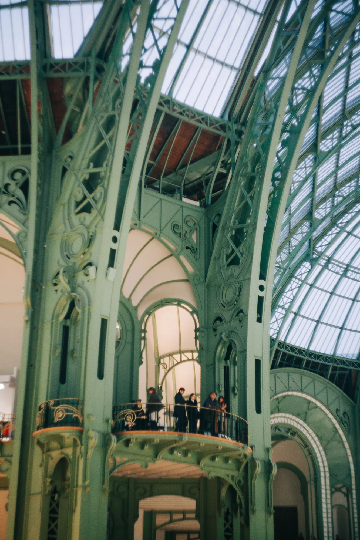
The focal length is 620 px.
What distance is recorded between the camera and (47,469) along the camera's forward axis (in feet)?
65.4

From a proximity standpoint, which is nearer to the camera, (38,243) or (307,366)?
(38,243)

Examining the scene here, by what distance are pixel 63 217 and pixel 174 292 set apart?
7.19 m

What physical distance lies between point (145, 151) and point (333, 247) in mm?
21606

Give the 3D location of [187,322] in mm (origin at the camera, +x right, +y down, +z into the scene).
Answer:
(362, 2698, 31859)

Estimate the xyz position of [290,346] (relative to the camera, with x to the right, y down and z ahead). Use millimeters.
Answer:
(7249, 4977, 40406)

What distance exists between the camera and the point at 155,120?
25266 millimetres

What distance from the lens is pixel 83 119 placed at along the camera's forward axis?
2339 cm

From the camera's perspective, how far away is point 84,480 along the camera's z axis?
60.4ft

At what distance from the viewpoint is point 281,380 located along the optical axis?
3966cm

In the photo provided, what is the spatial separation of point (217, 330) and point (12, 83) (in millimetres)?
12626

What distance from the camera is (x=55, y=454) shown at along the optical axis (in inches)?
783

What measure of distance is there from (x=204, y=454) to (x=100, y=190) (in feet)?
32.7

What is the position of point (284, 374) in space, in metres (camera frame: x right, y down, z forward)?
(6.80, 6.81, 40.03)

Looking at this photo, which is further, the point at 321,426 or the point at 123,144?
the point at 321,426

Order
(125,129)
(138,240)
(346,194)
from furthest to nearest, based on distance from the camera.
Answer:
(346,194), (138,240), (125,129)

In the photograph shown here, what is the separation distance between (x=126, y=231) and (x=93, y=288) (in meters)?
2.38

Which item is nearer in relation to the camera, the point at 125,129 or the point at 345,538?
the point at 125,129

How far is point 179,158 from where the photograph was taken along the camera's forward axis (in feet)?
90.1

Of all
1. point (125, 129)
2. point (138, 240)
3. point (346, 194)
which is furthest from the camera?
point (346, 194)

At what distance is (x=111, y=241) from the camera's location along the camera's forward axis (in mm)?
21188

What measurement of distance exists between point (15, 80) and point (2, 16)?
7.40 feet

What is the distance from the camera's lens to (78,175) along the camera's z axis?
22453 millimetres
